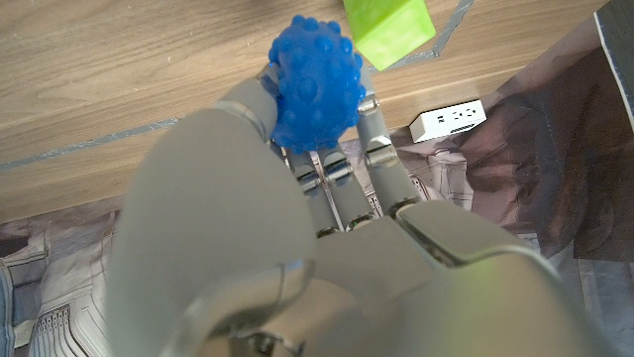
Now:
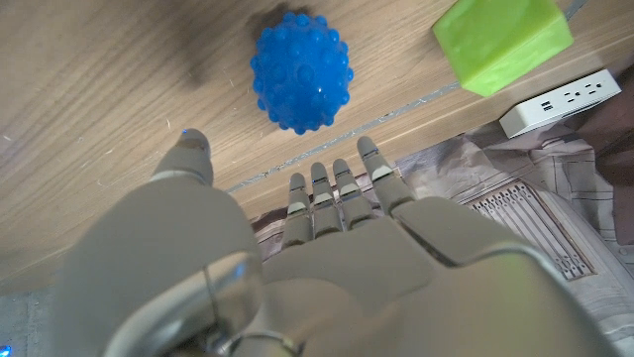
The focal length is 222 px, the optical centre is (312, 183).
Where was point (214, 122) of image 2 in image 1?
[102, 17]
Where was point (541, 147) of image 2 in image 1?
[434, 153]
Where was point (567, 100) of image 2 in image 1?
[453, 118]
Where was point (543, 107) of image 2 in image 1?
[438, 120]
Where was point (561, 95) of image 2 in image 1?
[450, 113]
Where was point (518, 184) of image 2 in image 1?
[414, 180]
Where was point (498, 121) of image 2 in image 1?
[409, 127]
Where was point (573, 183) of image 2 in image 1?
[451, 186]
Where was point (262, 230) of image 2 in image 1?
hidden
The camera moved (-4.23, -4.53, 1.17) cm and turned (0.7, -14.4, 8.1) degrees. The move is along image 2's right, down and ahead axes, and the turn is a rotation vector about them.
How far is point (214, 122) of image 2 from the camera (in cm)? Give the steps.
In image 1: (102, 17)
Lens distortion: small, but non-square pixels can throw off triangulation
Estimated depth ≈ 20.0 cm
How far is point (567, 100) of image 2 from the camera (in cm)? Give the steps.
In image 1: (453, 118)
Lens distortion: small, but non-square pixels can throw off triangulation
Estimated depth ≈ 39.1 cm
